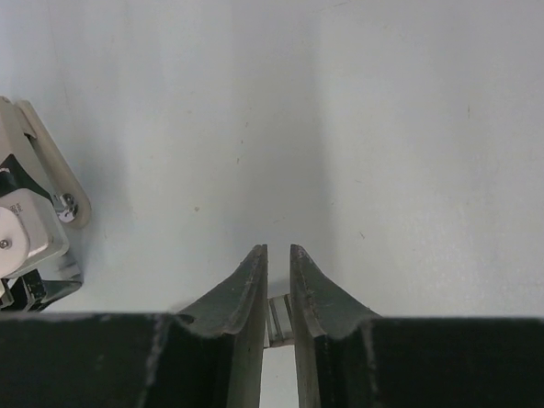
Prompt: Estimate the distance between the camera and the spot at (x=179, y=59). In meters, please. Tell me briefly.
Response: 0.323 m.

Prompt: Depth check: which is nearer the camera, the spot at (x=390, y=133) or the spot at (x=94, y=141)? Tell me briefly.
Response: Going with the spot at (x=390, y=133).

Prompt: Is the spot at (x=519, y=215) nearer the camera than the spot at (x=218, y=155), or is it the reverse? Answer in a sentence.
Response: I'd say the spot at (x=519, y=215).

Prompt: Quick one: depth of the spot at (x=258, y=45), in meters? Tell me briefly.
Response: 0.298 m from the camera.

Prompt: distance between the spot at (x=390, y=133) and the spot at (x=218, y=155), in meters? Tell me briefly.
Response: Approximately 0.141 m.

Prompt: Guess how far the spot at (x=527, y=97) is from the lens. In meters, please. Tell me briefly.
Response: Looks like 0.235 m.

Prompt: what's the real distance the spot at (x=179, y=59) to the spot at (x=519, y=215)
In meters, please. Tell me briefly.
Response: About 0.297 m, straight-line.

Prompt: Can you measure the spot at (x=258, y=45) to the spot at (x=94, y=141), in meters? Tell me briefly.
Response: Roughly 0.186 m.

